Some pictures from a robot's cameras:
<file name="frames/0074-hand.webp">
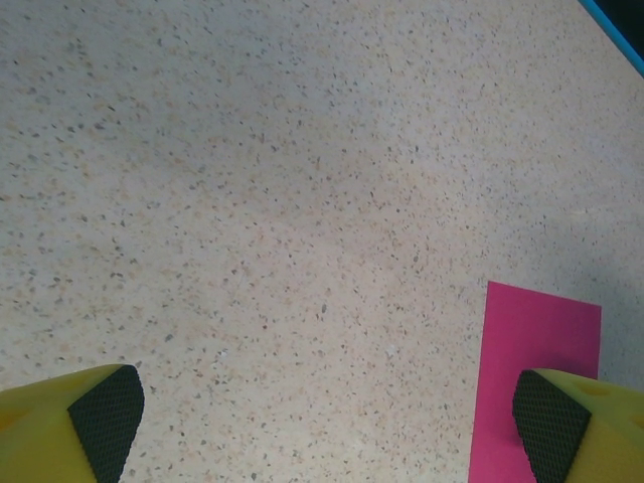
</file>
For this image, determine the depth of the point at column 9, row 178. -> around 18 centimeters
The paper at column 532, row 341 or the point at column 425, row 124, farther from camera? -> the paper at column 532, row 341
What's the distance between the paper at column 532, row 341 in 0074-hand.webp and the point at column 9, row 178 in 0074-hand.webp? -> around 40 centimeters
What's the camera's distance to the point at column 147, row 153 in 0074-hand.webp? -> around 21 centimeters
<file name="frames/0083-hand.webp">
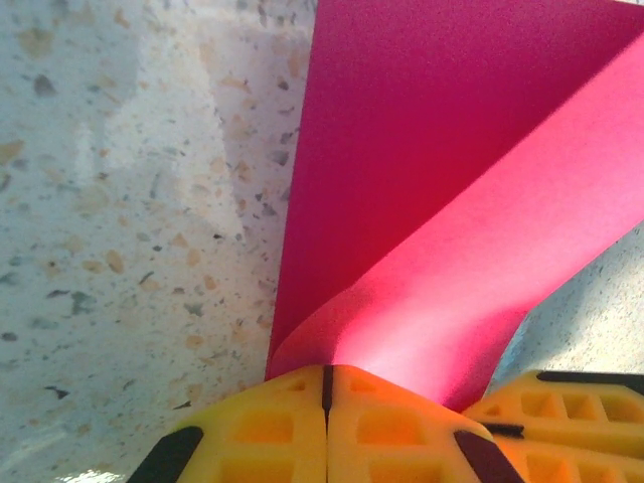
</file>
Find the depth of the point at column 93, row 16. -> around 4 centimeters
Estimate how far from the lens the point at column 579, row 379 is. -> around 13 centimeters
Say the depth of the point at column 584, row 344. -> around 21 centimeters
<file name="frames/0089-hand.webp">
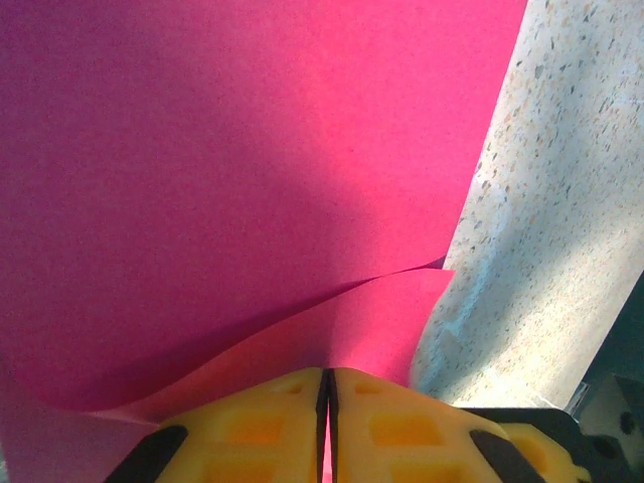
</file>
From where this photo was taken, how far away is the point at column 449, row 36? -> around 7 centimeters
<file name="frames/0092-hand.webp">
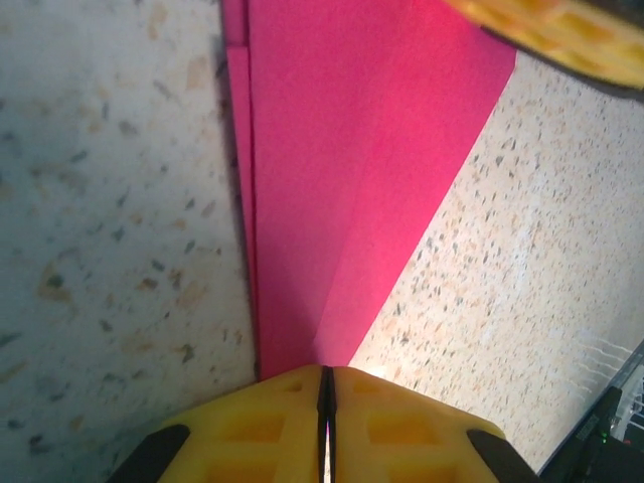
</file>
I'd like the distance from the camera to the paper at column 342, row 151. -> around 8 centimeters
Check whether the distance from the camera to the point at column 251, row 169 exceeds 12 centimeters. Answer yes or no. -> no
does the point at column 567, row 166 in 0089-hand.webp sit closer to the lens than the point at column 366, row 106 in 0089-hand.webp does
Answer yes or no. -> no
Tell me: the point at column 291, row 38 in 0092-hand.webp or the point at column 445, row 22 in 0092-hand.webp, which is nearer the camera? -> the point at column 291, row 38 in 0092-hand.webp
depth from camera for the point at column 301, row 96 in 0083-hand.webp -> around 6 centimeters
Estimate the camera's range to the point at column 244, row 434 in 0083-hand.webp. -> around 7 centimeters
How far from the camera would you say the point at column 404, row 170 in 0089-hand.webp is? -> around 8 centimeters
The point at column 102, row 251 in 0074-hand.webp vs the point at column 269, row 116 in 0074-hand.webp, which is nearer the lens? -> the point at column 102, row 251 in 0074-hand.webp
